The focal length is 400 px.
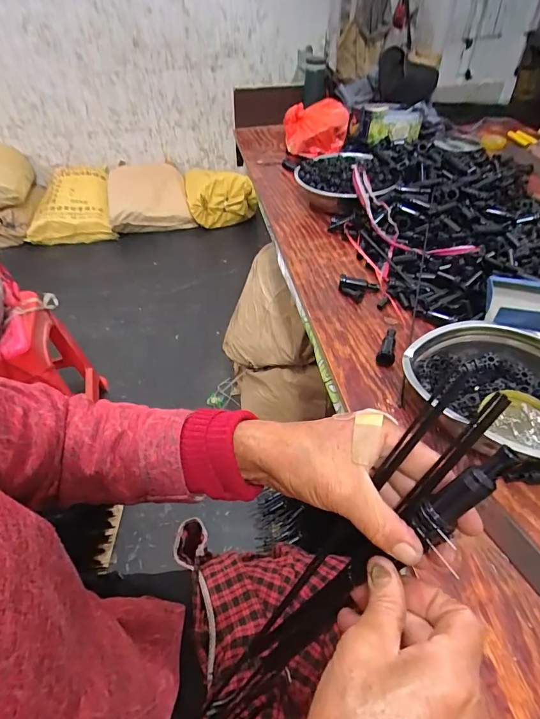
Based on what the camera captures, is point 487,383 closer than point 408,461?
No

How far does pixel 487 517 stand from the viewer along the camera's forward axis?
38.4 cm

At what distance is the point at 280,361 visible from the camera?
1035 millimetres

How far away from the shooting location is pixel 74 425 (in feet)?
1.055

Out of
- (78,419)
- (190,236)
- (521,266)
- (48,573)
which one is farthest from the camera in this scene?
(190,236)

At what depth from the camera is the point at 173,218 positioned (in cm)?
268.1

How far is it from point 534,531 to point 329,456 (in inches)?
11.16

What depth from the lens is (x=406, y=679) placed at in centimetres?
19.2

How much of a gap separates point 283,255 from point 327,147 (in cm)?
51.4

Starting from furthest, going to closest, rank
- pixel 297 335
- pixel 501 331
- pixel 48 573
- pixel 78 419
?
pixel 297 335 → pixel 501 331 → pixel 78 419 → pixel 48 573

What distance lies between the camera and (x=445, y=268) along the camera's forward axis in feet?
2.181

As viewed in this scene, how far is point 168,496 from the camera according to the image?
1.059ft

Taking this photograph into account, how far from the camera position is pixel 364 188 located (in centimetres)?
83.9

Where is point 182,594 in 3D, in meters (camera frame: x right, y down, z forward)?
(-0.110, 0.295, 0.496)

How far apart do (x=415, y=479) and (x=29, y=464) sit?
0.886 ft

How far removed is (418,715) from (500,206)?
3.010 ft

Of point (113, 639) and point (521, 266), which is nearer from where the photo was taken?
point (113, 639)

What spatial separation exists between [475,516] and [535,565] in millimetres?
180

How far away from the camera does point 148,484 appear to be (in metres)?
0.316

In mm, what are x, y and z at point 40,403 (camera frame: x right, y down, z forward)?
(-179, 34, 308)

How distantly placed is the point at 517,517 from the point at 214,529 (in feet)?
3.034

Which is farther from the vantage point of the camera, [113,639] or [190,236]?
[190,236]

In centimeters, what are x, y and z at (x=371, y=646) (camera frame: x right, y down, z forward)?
(5.4, 15.1, 20.9)
